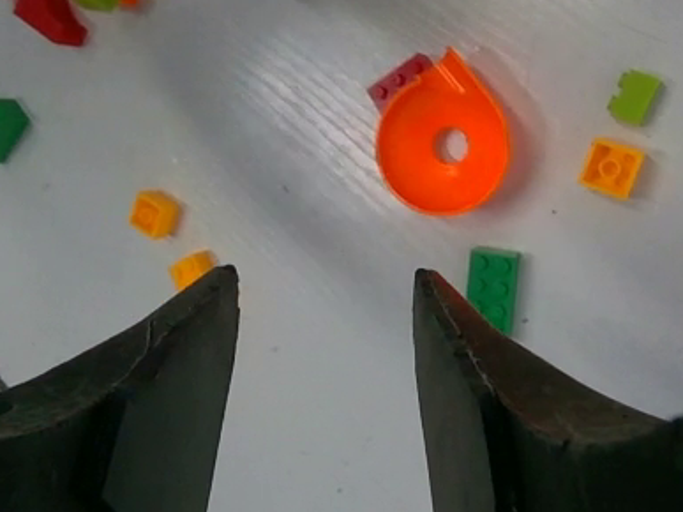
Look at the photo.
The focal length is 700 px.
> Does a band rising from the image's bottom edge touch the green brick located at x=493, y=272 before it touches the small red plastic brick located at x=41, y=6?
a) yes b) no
a)
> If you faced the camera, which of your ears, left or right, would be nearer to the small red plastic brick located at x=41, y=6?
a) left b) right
b)
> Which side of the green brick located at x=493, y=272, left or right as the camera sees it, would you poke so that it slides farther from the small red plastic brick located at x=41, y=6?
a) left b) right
a)
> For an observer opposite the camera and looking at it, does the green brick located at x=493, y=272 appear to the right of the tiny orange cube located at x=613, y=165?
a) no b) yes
b)
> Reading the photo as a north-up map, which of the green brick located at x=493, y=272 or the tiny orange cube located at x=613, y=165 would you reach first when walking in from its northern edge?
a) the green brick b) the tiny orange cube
b)
